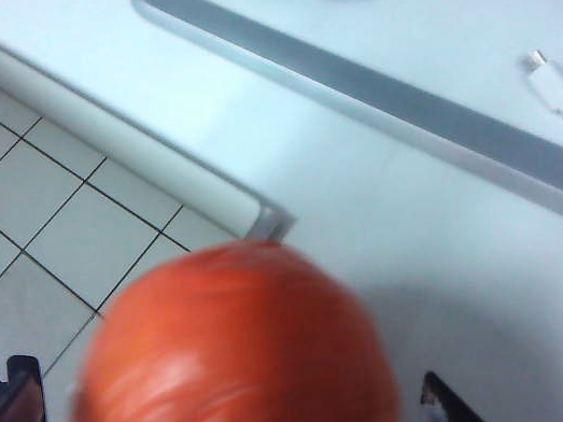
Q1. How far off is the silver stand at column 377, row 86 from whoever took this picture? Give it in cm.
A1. 19.6 centimetres

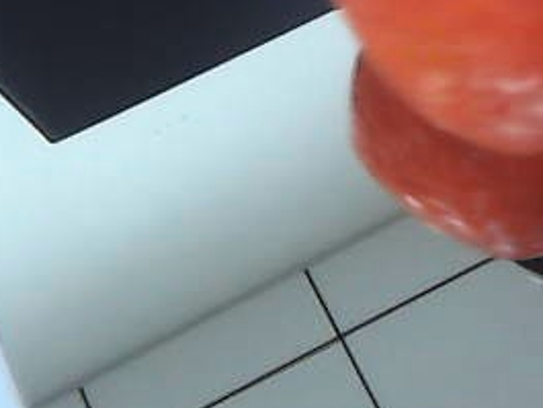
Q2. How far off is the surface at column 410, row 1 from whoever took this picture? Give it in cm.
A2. 13.6 centimetres

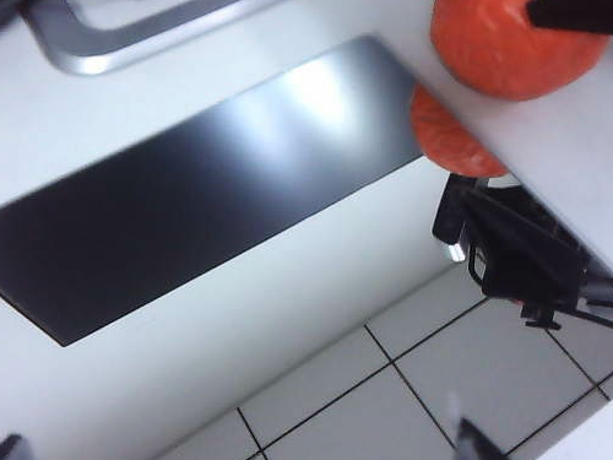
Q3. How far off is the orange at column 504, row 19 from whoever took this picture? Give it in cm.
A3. 21.6 centimetres

